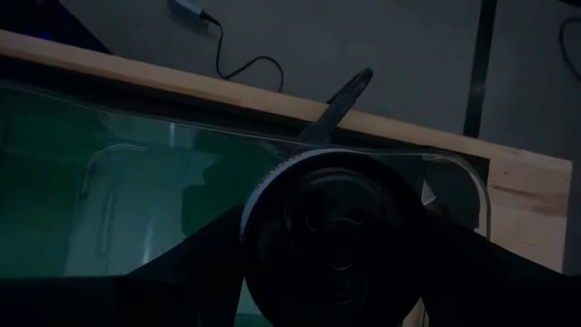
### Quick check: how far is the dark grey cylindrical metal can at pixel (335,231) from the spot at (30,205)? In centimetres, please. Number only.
22.6

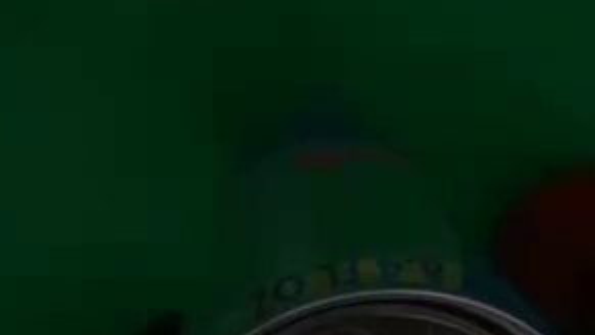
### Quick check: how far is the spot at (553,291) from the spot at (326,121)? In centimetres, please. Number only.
8.7

